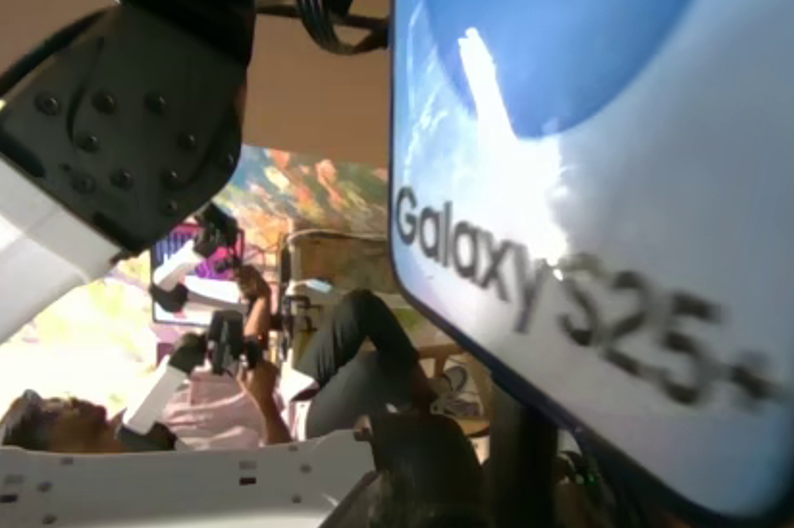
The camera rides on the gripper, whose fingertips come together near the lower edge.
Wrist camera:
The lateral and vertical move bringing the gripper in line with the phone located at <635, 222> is 14 mm to the right and 54 mm up.
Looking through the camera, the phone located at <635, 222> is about 51 mm away.
